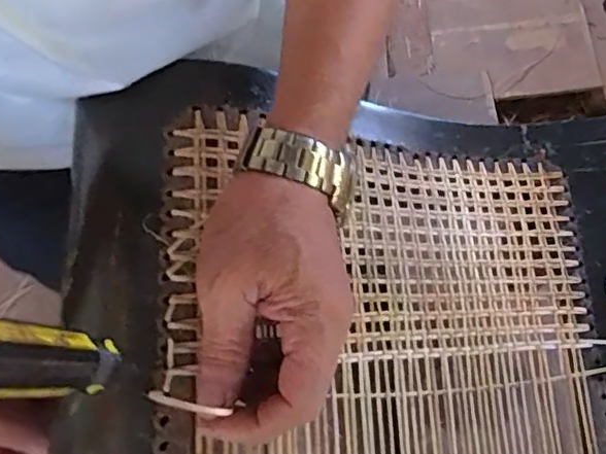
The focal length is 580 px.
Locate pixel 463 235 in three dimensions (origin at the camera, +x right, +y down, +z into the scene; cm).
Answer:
(12.2, 0.6, 42.6)

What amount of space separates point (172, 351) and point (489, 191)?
10.43 inches

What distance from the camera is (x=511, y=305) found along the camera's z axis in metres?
0.412

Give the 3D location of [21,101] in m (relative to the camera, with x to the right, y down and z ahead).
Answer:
(-0.183, -0.084, 0.426)

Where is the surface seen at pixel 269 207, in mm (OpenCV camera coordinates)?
(-14, -9, 285)

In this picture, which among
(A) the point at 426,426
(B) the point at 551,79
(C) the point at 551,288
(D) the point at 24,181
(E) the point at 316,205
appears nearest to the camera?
(E) the point at 316,205

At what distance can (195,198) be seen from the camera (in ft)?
1.168

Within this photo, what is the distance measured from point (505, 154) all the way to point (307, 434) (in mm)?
273

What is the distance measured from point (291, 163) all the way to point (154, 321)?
0.390ft

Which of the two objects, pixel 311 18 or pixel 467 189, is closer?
pixel 311 18

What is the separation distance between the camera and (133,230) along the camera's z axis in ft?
1.164

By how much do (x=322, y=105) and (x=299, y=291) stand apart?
94 millimetres

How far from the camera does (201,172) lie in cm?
36.0

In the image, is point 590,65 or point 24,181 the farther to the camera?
point 590,65

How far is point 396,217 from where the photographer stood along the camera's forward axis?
0.411 m

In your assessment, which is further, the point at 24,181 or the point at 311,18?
the point at 24,181

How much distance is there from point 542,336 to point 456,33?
3.692 ft

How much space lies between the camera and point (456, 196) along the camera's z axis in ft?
1.434

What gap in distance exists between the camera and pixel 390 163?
1.403 ft

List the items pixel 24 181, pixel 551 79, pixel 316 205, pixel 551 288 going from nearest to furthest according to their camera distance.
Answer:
pixel 316 205 → pixel 551 288 → pixel 24 181 → pixel 551 79

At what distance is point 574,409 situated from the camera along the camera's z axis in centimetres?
39.5

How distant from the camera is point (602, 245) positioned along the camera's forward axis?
43.1cm

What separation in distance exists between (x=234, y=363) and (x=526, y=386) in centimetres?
22.3
